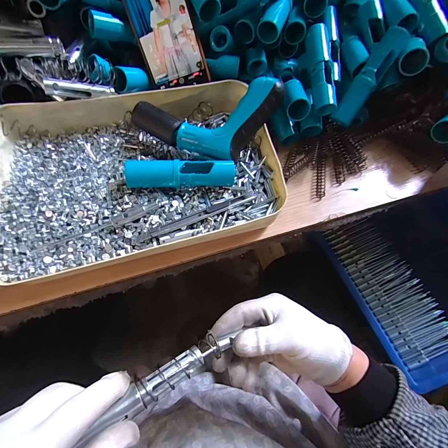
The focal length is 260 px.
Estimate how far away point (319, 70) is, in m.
0.340
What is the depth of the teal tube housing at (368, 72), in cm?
34.4
